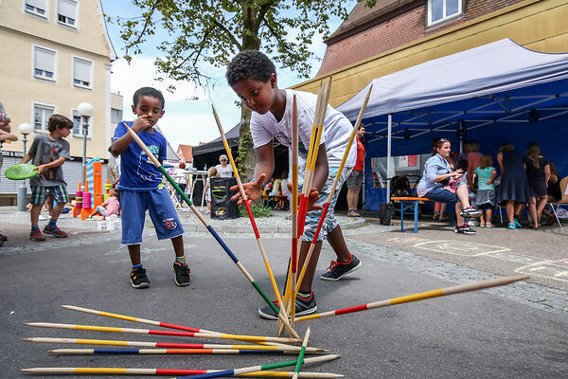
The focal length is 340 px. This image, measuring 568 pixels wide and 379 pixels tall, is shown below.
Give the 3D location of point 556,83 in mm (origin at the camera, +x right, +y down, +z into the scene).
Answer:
(4906, -1903, 6207)

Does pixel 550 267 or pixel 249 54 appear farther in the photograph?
pixel 550 267

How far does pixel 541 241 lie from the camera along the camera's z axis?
4914 mm

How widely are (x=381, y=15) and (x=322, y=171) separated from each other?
14.9 m

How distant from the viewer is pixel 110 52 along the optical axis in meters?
21.3

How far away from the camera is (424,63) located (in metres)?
8.50

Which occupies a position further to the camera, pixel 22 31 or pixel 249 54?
pixel 22 31

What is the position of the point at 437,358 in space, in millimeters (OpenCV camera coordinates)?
(678, 745, 1518)

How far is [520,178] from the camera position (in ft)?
20.8

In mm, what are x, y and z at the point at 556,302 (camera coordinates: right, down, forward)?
(1815, 755, 2297)

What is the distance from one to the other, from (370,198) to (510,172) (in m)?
4.84

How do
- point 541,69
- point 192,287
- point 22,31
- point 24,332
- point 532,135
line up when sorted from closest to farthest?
point 24,332 < point 192,287 < point 541,69 < point 532,135 < point 22,31

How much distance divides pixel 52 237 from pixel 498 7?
12972 mm

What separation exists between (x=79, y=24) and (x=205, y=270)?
74.6 feet

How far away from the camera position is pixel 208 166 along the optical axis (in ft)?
50.4

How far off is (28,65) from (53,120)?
682 inches

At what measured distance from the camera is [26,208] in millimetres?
10203

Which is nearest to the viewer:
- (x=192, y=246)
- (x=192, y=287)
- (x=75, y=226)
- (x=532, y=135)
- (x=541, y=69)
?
(x=192, y=287)

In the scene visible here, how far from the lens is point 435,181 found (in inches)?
226

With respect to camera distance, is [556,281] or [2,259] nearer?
[556,281]

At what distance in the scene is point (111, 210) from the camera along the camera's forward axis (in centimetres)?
773

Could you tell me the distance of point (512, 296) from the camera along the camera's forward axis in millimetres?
2447

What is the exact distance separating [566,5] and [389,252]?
6847mm
